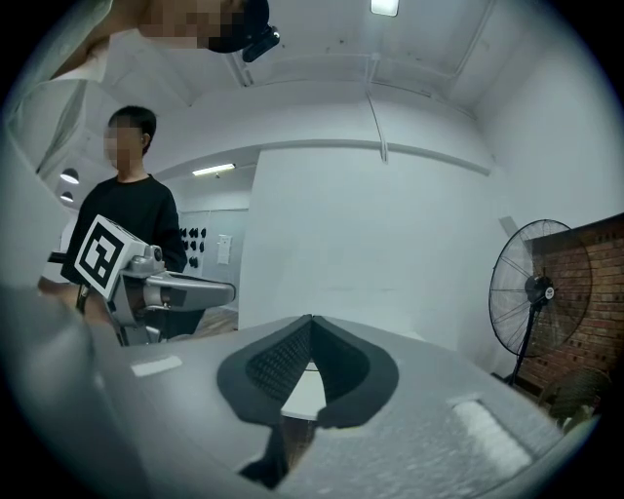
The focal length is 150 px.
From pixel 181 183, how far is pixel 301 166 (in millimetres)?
4012

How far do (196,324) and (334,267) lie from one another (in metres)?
0.804

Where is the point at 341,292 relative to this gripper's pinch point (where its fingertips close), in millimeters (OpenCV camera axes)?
(186, 232, 769)

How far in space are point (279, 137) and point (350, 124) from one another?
584mm

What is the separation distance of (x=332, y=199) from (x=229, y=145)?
105.9 cm

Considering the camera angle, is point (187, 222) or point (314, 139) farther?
point (187, 222)

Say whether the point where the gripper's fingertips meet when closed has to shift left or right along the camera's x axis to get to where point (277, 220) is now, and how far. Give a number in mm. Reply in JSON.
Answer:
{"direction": "left", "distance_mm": 233}

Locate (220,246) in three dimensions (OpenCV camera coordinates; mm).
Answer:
(-2058, -13, 2985)

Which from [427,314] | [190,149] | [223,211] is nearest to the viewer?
[427,314]

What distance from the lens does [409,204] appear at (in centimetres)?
89.5

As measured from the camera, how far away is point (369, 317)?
2.741 ft

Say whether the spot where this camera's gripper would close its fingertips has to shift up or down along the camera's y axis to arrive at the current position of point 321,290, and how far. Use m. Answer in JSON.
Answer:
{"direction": "down", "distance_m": 0.222}

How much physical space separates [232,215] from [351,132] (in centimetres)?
295.2

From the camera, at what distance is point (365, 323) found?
0.833m

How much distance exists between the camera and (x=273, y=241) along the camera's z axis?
0.958m

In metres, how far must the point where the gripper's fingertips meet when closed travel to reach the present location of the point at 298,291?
0.832

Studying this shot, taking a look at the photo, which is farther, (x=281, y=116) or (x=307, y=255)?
(x=281, y=116)

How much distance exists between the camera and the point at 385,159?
94.6 cm

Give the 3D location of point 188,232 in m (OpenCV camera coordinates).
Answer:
(-3.225, -0.370, 3.154)

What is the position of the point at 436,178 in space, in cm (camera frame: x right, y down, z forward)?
(97.0, -53.4, 89.4)

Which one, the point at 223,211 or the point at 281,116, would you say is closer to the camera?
the point at 281,116

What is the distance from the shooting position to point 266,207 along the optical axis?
3.261 ft

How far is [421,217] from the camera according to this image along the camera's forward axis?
0.874 meters

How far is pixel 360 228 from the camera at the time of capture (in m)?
0.912

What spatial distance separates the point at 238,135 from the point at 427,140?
164.4cm

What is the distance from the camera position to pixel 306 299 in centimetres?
89.1

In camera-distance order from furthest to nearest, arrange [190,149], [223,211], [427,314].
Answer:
[223,211], [190,149], [427,314]
